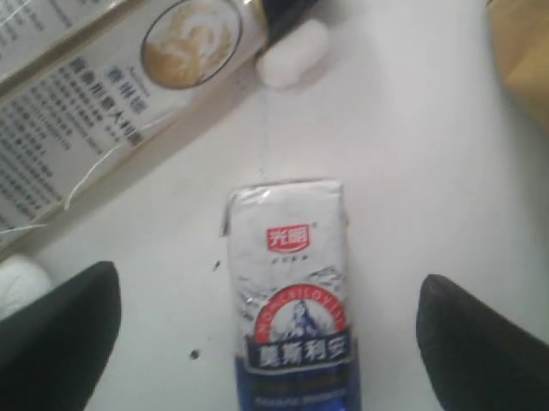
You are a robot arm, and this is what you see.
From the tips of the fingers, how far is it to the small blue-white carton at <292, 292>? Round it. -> The gap is 4 centimeters.
